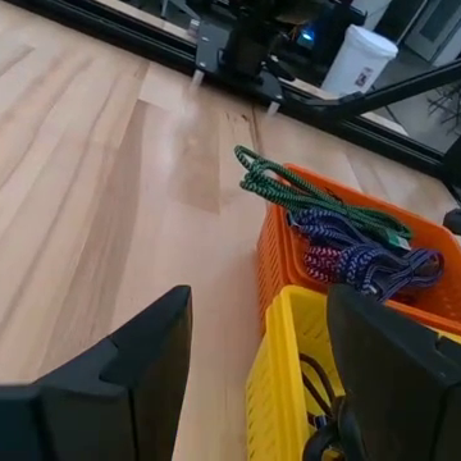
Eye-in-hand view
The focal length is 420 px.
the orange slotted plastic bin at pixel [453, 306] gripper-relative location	15.0 cm to the right, then 9.1 cm down, then 15.9 cm forward.
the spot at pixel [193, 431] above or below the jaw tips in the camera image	Below.
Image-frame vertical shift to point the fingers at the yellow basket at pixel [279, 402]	Down.
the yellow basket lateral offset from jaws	1.3 cm to the right.
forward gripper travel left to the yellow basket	4.1 cm.
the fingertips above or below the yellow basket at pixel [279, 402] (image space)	Above.
